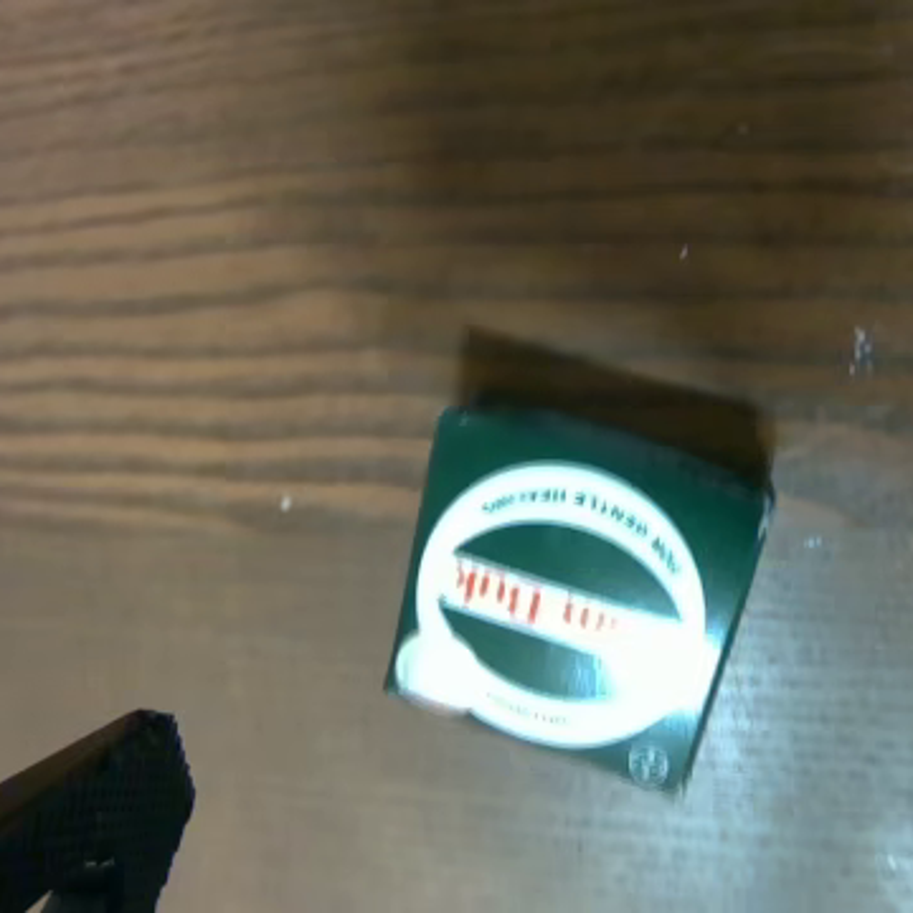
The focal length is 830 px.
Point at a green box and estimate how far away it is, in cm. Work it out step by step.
Location: (582, 589)
Endpoints: (416, 537), (729, 641)
Apparent size = √((729 − 416)² + (641 − 537)²) = 330 px
True size ≈ 6.2 cm
Distance from the camera = focal length × true size ÷ apparent size = 830 × 6.2 ÷ 330 = 15.6 cm
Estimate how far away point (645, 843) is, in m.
0.192
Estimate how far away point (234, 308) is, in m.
0.189
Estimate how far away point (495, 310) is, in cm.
17.6
